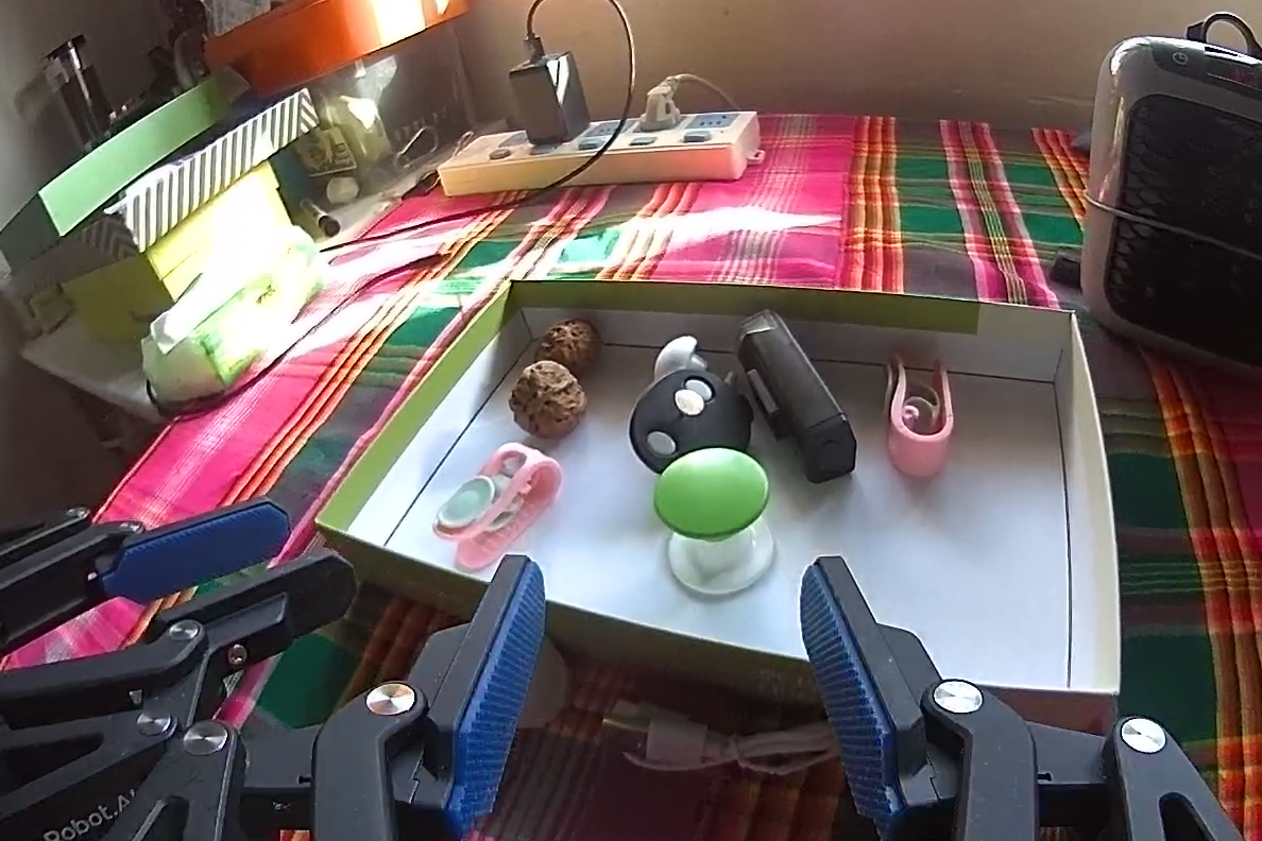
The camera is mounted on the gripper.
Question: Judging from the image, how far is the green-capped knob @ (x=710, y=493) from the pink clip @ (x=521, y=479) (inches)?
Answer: 2.7 inches.

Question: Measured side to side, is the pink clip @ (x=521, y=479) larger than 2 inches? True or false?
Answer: False.

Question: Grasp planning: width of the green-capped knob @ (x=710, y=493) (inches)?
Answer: 1.3 inches.

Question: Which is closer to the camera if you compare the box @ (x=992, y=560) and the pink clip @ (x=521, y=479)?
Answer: The box.

